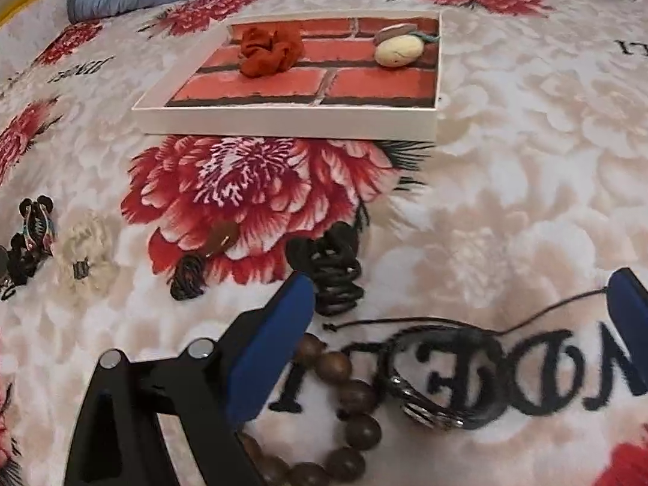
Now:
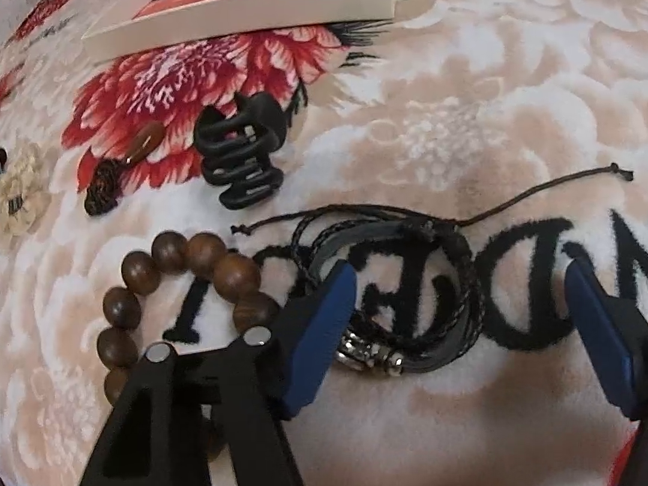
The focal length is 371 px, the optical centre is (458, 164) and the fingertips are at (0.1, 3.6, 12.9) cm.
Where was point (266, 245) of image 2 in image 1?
[351, 341]
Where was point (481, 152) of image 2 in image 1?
[510, 279]
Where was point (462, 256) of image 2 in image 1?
[498, 355]
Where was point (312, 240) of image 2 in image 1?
[386, 338]
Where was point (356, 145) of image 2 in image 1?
[415, 267]
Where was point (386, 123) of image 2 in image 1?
[437, 249]
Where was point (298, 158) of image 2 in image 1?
[369, 274]
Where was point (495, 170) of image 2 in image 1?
[520, 294]
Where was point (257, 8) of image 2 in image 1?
[315, 121]
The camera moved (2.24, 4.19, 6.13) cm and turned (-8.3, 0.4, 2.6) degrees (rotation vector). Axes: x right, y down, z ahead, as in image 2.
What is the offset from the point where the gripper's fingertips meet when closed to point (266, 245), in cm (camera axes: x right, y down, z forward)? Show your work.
Match in image 1: (351, 341)
Lens distortion: too large to triangulate
Depth by eye ~ 13.6 cm
Right of the camera ~ -8.0 cm
Down from the camera ~ 3.3 cm
Offset = (right, down, depth) - fingertips = (-8.0, 3.3, 13.6) - (0.1, 3.6, 12.9) = (-8.1, -0.3, 0.7) cm
Would the fingertips close on that exact spot? no
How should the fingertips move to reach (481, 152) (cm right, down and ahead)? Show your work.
Match in image 1: (510, 279)
Lens distortion: too large to triangulate
Depth by eye ~ 16.6 cm
Right of the camera = (x - centre x) * depth / focal length = (481 - 458) * 16.6 / 371 = 1.0 cm
Down from the camera = (y - centre y) * depth / focal length = (152 - 164) * 16.6 / 371 = -0.5 cm
Offset = (right, down, depth) - fingertips = (1.0, -0.5, 16.6) - (0.1, 3.6, 12.9) = (0.9, -4.1, 3.7) cm
Would the fingertips close on that exact spot? no
